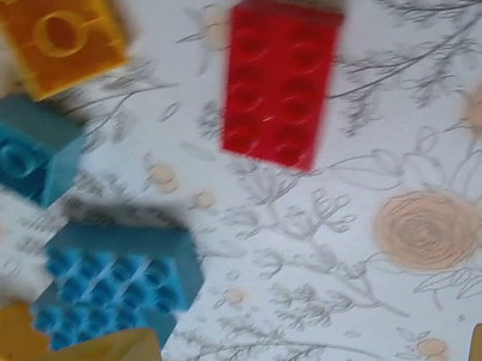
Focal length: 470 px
Input: If I poke the right side of the orange lego @ 56,32, as seen in the image, does it move closer to the red lego @ 283,82?
Output: no
Input: To protect a centred gripper from the orange lego @ 56,32, on which side should a bumper pad go, right or left?
Output: left
